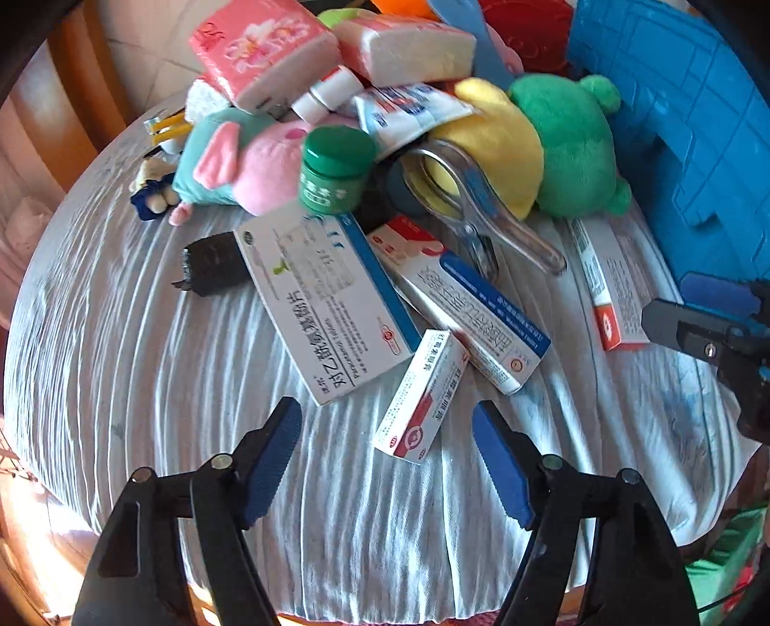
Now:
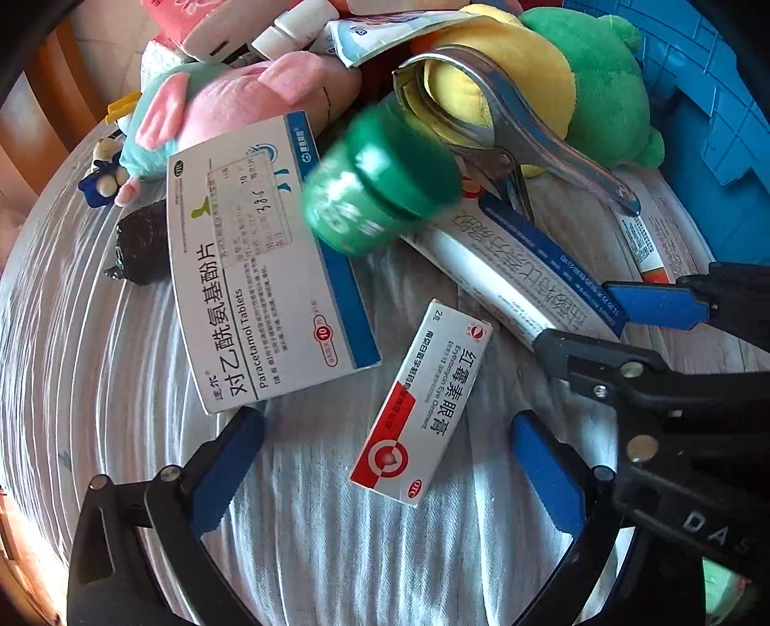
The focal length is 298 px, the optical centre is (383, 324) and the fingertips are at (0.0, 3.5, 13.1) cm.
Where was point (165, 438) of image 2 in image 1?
[221, 412]
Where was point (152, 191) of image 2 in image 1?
[202, 215]
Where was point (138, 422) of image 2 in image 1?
[197, 398]
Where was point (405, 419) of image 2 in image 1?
[426, 412]
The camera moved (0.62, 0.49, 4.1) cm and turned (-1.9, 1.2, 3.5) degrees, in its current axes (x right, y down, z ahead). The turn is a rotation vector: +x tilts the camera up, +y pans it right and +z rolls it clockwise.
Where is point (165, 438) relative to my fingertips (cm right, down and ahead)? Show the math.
In image 1: (221, 412)
Lens distortion: too large to triangulate
Estimated depth ≈ 11.7 cm
Right of the camera ≈ -11.5 cm
Down from the camera ≈ 6.0 cm
Offset = (right, down, depth) - fingertips = (-11.5, 6.0, 11.7) - (0.0, 3.5, 13.1) = (-11.5, 2.5, -1.4) cm
Between the fingers? no
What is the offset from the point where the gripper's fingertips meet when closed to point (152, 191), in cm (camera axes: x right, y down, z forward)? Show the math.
In image 1: (202, 215)
Lens distortion: too large to triangulate
Estimated depth ≈ 18.3 cm
Right of the camera ≈ -20.3 cm
Down from the camera ≈ -11.7 cm
Offset = (right, down, depth) - fingertips = (-20.3, -11.7, 18.3) - (0.0, 3.5, 13.1) = (-20.3, -15.2, 5.2) cm
Between the fingers? no
